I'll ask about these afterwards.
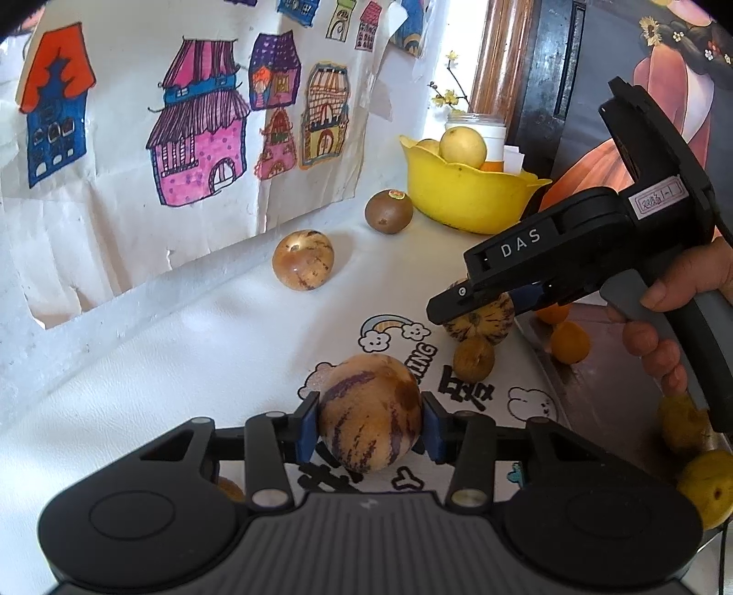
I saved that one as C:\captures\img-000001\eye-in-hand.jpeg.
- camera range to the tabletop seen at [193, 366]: 0.18m
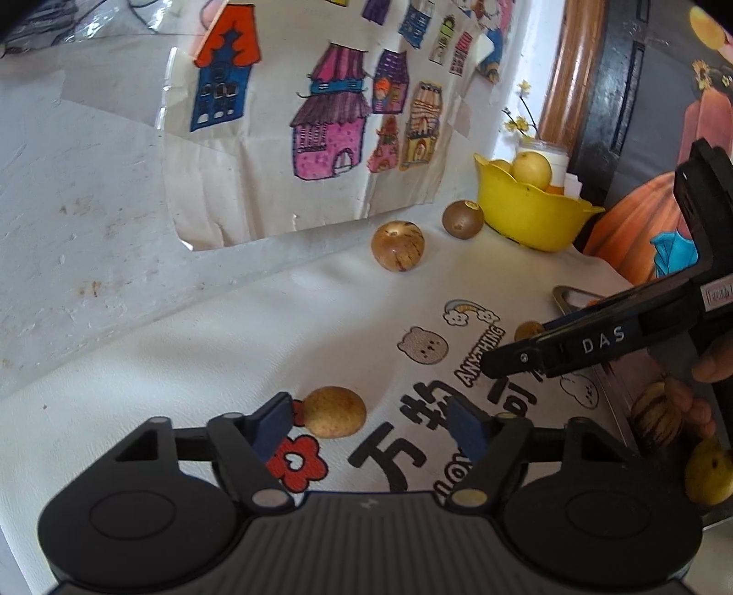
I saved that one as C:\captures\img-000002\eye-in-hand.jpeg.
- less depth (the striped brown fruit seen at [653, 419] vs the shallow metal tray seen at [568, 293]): The striped brown fruit
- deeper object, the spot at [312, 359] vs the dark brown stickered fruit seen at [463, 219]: The dark brown stickered fruit seen at [463, 219]
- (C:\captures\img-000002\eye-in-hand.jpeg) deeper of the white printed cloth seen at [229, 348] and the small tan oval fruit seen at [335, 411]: The white printed cloth
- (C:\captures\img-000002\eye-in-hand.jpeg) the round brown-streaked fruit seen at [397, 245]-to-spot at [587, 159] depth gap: 0.33m
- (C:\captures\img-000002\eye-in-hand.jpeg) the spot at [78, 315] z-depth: 0.14m
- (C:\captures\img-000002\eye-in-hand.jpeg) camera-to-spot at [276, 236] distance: 0.25m
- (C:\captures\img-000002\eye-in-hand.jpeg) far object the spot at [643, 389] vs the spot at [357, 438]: The spot at [643, 389]
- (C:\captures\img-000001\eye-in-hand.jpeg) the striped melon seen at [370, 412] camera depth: 0.13m
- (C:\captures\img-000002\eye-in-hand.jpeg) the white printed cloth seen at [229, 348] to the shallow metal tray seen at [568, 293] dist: 0.35m
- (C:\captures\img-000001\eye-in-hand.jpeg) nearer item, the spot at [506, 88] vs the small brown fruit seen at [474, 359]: The small brown fruit seen at [474, 359]
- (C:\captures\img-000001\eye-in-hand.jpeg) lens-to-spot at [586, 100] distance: 0.52m
